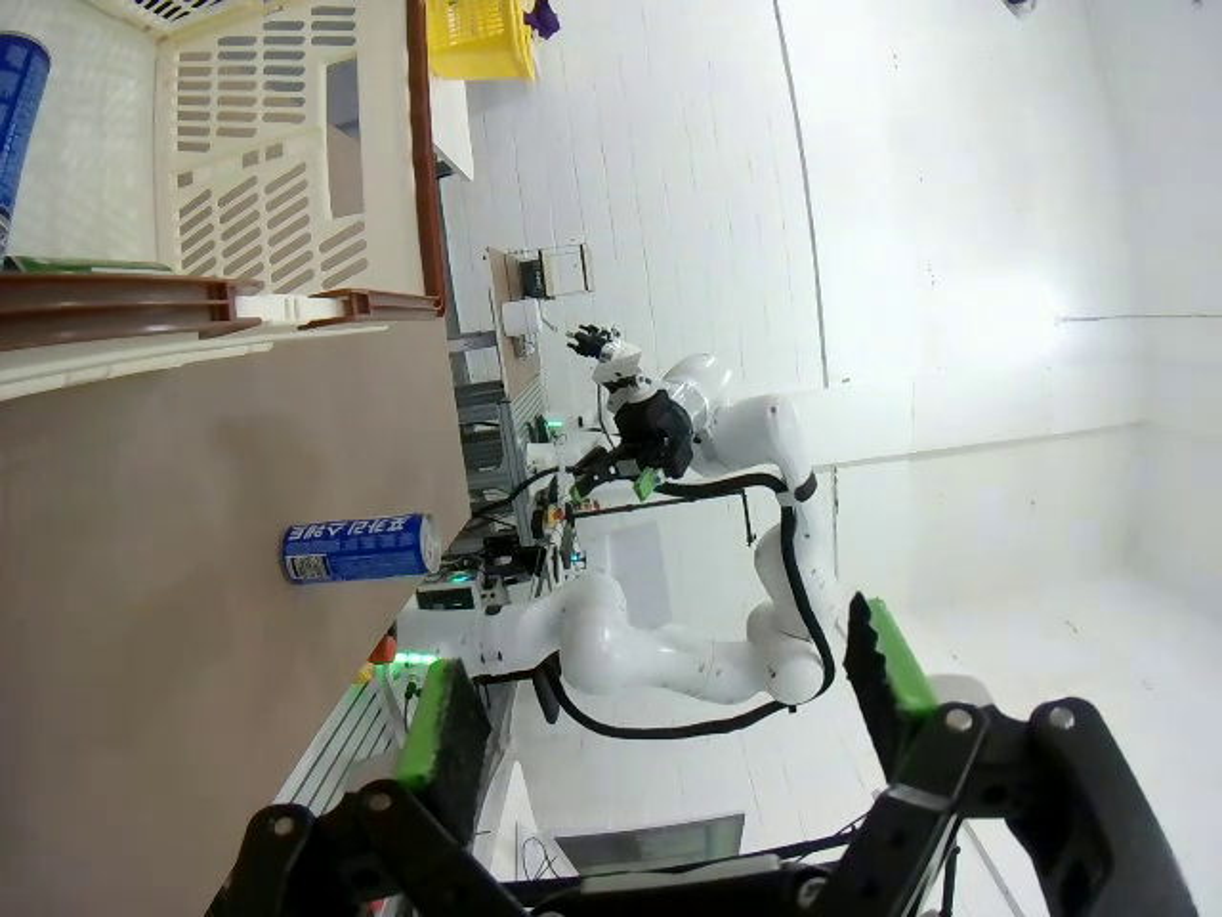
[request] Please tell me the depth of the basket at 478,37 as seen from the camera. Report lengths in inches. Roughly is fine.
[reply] 40 in
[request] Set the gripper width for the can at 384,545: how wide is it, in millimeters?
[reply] 49 mm
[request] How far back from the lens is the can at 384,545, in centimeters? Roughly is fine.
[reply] 54 cm
